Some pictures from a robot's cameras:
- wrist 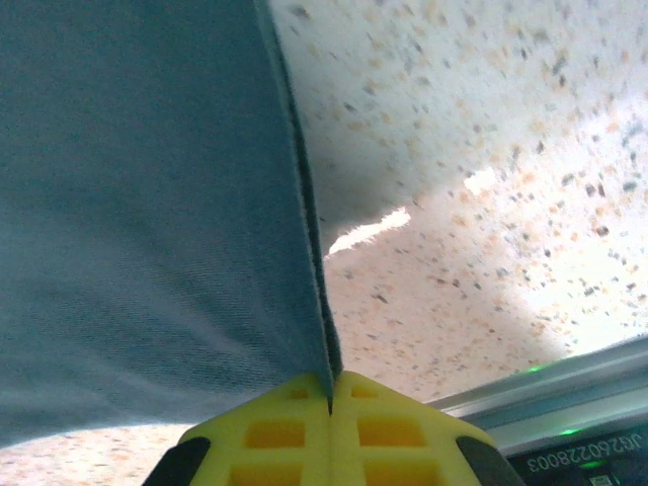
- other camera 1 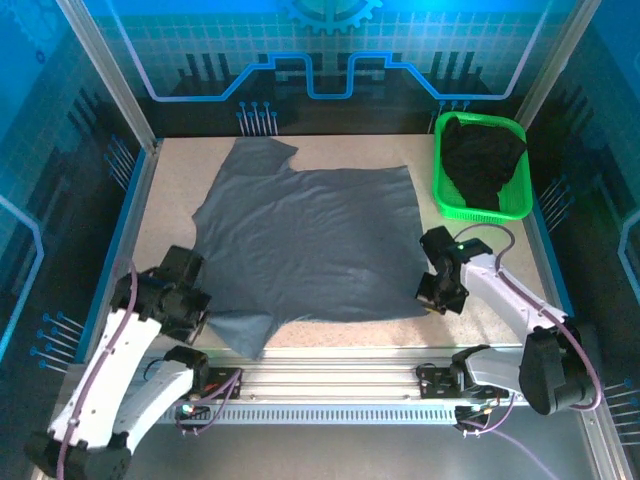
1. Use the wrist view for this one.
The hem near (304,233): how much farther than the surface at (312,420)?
61 millimetres.
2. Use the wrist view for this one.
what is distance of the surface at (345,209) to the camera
127 millimetres.
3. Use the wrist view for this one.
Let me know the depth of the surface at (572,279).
137 millimetres.
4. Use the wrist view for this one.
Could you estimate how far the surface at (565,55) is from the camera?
105 millimetres.
